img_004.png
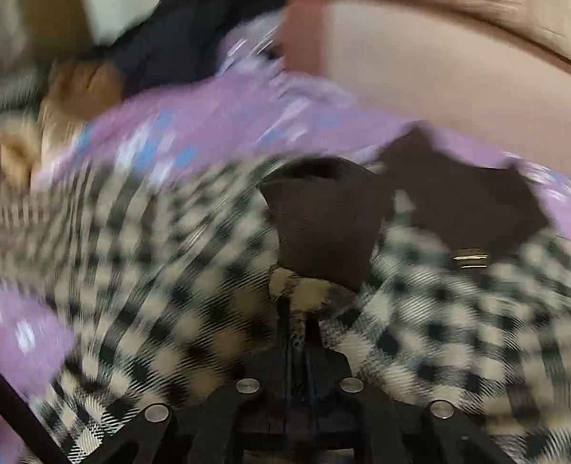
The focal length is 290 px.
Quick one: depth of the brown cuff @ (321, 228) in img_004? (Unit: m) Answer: 0.147 m.
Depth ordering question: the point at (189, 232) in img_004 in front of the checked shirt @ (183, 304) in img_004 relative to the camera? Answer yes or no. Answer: No.
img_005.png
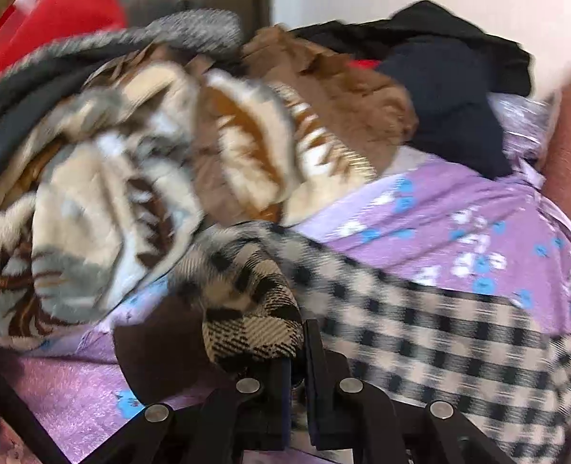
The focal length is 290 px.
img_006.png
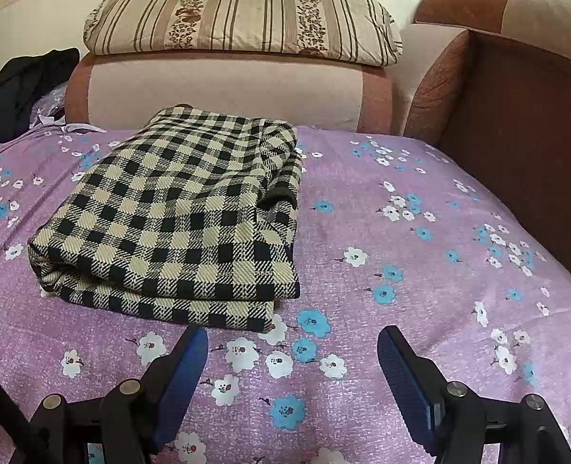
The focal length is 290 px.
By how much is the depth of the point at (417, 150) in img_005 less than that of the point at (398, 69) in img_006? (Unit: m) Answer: 0.322 m.
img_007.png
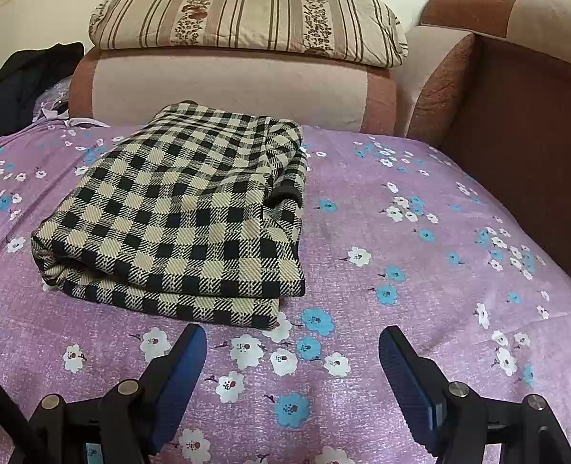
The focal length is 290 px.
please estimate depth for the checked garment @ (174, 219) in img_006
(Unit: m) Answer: 0.221 m.
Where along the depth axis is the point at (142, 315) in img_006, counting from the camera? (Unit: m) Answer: 0.185 m.
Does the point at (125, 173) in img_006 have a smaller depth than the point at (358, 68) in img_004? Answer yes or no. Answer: Yes.
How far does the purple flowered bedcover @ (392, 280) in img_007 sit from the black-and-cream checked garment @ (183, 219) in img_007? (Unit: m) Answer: 0.188 m.
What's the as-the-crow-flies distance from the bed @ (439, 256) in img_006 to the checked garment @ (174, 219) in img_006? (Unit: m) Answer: 0.266 m.
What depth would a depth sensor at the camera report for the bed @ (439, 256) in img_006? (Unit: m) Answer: 0.286 m.
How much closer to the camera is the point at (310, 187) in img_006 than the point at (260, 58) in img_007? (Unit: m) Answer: 0.175 m.
